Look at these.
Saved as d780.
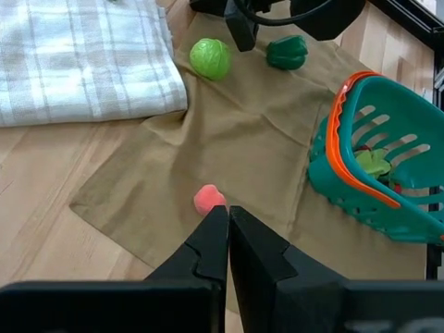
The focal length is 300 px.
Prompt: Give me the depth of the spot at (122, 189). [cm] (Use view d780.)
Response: roughly 30.0 cm

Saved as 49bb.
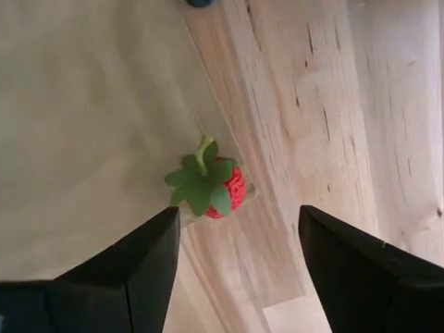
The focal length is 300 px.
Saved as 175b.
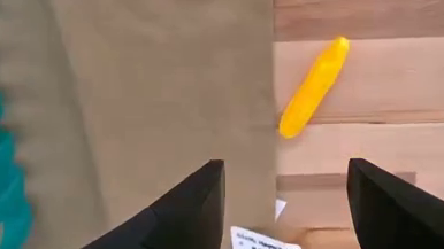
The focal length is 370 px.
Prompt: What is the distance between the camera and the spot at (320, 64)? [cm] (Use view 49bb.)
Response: roughly 15.6 cm

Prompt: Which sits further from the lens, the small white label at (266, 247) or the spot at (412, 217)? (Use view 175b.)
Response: the small white label at (266, 247)

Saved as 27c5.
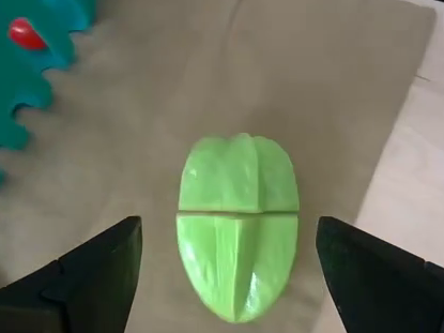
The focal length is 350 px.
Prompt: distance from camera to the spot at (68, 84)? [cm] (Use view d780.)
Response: roughly 29.0 cm

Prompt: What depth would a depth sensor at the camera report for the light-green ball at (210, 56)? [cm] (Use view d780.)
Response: roughly 35.8 cm

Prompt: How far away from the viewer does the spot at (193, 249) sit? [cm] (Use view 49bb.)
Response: roughly 19.3 cm

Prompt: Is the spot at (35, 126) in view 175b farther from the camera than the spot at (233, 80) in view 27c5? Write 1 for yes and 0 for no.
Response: 1

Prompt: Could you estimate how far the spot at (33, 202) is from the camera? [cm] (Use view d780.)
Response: roughly 26.3 cm

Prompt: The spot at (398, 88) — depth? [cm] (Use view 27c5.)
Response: roughly 18.1 cm

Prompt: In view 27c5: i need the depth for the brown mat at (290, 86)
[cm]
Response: roughly 18.6 cm

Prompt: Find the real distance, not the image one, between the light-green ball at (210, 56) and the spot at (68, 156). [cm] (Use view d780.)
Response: roughly 19.7 cm

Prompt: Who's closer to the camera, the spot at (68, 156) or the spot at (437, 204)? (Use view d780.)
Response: the spot at (68, 156)

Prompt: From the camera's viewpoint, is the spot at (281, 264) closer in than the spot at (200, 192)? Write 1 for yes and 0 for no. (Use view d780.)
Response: 1

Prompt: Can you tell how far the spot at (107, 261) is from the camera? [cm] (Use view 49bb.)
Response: roughly 6.5 cm

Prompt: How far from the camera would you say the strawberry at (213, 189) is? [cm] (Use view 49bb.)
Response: roughly 14.3 cm

